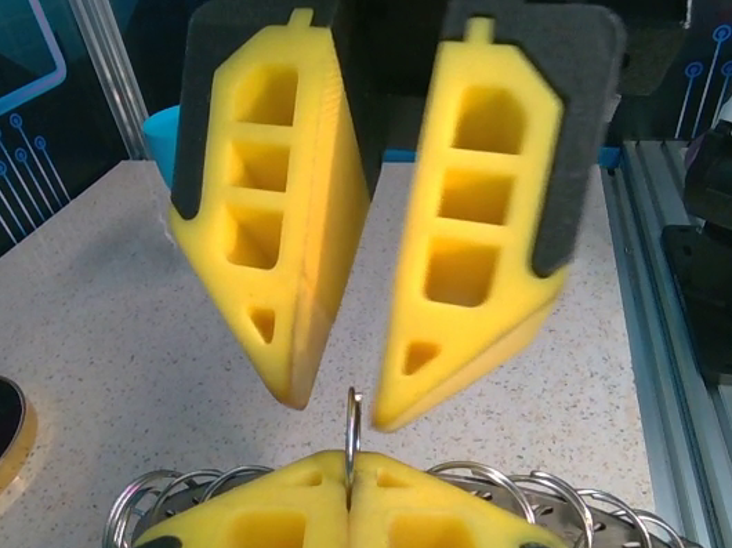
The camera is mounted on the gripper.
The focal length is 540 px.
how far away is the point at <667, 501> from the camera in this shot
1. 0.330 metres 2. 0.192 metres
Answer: 1
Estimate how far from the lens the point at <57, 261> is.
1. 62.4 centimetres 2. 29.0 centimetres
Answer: 1
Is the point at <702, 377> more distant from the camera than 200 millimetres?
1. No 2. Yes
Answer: 2
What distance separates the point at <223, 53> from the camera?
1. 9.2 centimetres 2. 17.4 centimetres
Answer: 1
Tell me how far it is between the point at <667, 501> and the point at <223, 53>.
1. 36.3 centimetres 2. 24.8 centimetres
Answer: 1
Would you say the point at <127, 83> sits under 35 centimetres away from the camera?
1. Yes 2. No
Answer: 2
